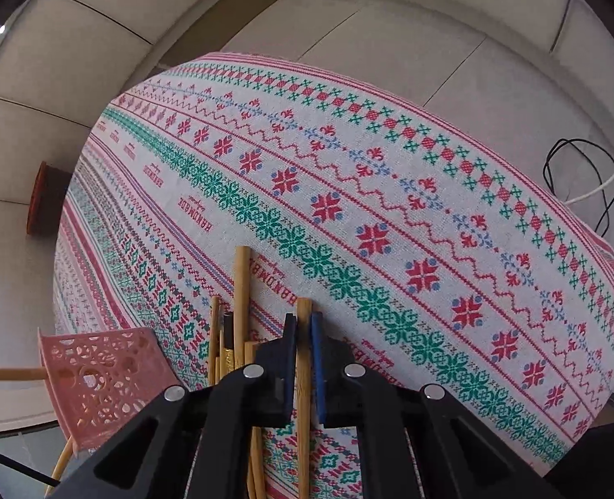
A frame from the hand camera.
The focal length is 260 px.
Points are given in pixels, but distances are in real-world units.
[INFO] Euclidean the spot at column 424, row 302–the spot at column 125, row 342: 20 cm
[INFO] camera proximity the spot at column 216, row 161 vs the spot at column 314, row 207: The spot at column 314, row 207
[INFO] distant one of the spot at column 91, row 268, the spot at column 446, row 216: The spot at column 91, row 268
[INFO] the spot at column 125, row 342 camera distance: 15 cm
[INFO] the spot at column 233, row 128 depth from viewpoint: 16 cm
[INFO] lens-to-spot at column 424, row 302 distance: 11 cm
